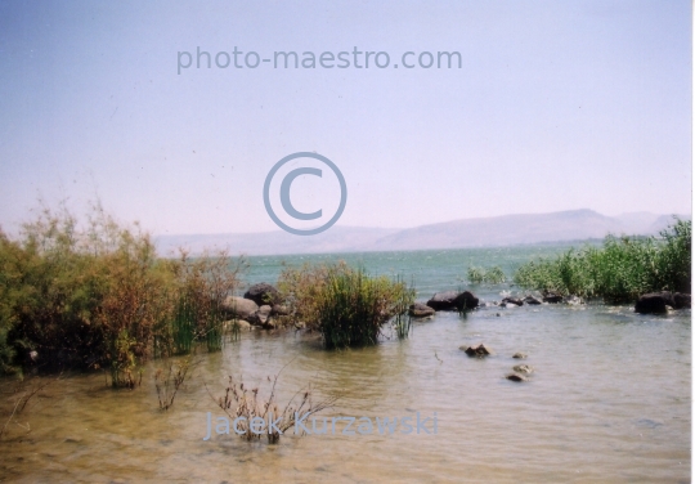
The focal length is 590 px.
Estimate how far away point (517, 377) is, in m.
7.082
